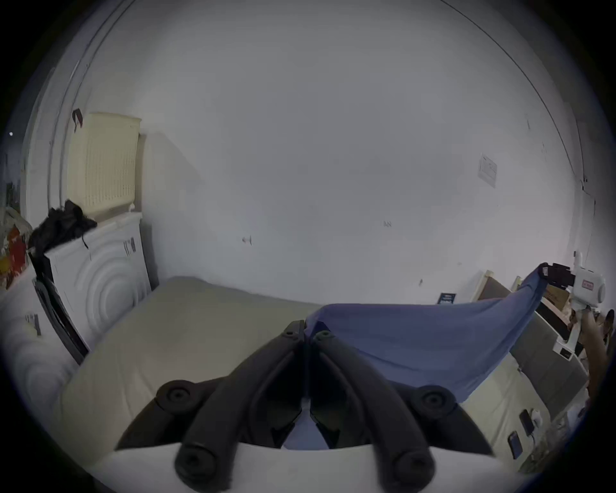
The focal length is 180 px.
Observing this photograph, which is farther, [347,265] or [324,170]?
[347,265]

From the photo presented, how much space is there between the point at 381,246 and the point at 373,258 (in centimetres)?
7.1

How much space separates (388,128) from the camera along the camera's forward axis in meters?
0.69

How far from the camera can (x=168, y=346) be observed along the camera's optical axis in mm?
459

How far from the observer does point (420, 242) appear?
87.7 cm

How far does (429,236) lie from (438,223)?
0.09 metres

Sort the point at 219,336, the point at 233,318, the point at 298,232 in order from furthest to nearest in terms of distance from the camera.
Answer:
the point at 298,232 > the point at 233,318 > the point at 219,336

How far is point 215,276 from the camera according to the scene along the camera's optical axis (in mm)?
925

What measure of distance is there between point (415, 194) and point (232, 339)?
105.0 centimetres

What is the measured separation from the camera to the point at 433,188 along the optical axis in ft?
2.55

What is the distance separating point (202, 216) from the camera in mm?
816

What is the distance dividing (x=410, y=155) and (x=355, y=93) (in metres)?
0.40

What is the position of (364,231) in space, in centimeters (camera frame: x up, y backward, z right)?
(7.5, -85.5, 27.1)

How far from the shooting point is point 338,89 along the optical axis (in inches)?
24.48

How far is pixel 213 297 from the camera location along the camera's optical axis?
2.606 feet

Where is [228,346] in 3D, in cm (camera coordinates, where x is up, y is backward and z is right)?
(-36.1, -56.3, -29.2)

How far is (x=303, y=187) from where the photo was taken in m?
0.78

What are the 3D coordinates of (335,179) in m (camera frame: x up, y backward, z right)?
(0.303, -0.773, 0.119)

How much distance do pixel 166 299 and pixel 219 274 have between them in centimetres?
32.9

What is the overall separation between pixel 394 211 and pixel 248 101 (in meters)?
0.88

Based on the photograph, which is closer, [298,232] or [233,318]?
[233,318]

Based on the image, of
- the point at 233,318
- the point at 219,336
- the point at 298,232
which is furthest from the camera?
the point at 298,232
